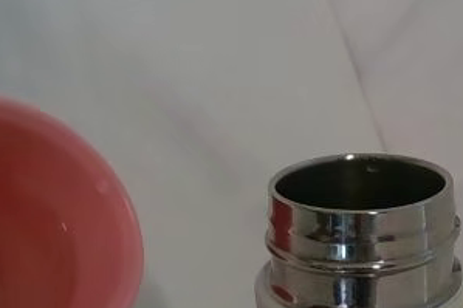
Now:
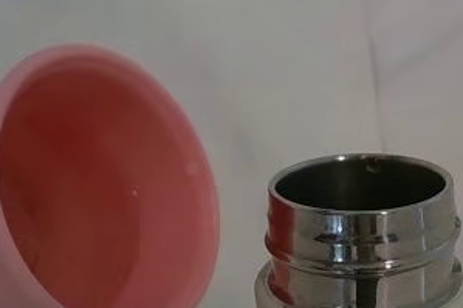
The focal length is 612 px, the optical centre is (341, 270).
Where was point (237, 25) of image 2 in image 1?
[191, 49]
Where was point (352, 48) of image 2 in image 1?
[323, 44]
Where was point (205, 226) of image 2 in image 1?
[126, 238]
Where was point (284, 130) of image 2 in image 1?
[260, 138]
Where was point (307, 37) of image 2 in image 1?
[270, 44]
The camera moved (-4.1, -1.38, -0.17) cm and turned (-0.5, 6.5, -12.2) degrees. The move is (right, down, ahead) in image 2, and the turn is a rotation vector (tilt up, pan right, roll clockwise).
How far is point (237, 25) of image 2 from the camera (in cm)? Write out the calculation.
Match in image 1: (191, 49)
Lens distortion: small
Corrected for the turn = (191, 49) rotated by (0.5, -6.5, 12.2) degrees = (168, 1)
Parallax in x = 168 - 237 = -69 px
Pixels from centre = 168 - 341 = -173 px
Depth = (focal length · move right - pixels from centre · move ahead) / parallax = (612 · (-4.1) - (-173) · (-0.17)) / (-69) = (-2509.2 - 29.41) / (-69) = -2538.61 / (-69) = 36.8 cm
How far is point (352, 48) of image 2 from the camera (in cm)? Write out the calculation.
Match in image 1: (323, 44)
Lens distortion: small
Corrected for the turn = (323, 44) rotated by (0.5, -6.5, 12.2) degrees = (303, 31)
Parallax in x = 303 - 352 = -49 px
Pixels from centre = 303 - 341 = -38 px
Depth = (focal length · move right - pixels from centre · move ahead) / parallax = (612 · (-4.1) - (-38) · (-0.17)) / (-49) = (-2509.2 - 6.46) / (-49) = -2515.66 / (-49) = 51.3 cm
